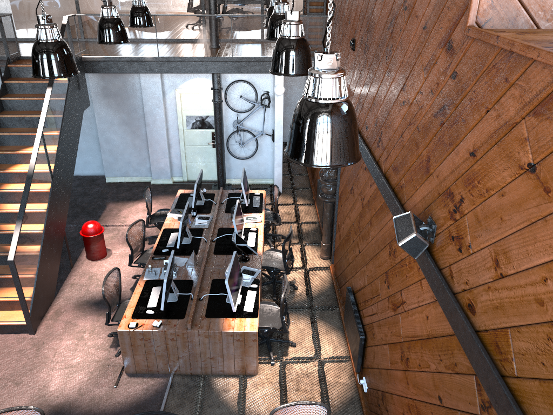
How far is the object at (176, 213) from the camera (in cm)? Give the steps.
Edge pixels: (168, 212), (181, 216)
True size ≈ 24.8 cm
Size in pixels = √((181 − 168)² + (216 − 212)²) = 14 px
Focal length ≈ 480 px
Distance = focal length × true size ÷ size in pixels = 480 × 24.8 ÷ 14 = 850.3 cm
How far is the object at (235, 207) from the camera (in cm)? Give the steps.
Edge pixels: (238, 199), (232, 220)
True size ≈ 39.4 cm
Size in pixels = √((238 − 232)² + (220 − 199)²) = 22 px
Distance = focal length × true size ÷ size in pixels = 480 × 39.4 ÷ 22 = 859.6 cm
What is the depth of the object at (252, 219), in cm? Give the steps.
Edge pixels: (243, 218), (261, 217)
True size ≈ 32.1 cm
Size in pixels = √((261 − 243)² + (218 − 217)²) = 18 px
Distance = focal length × true size ÷ size in pixels = 480 × 32.1 ÷ 18 = 856.0 cm
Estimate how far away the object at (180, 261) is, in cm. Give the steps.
Edge pixels: (174, 260), (187, 260)
True size ≈ 20.3 cm
Size in pixels = 187 − 174 = 13 px
Distance = focal length × true size ÷ size in pixels = 480 × 20.3 ÷ 13 = 749.5 cm
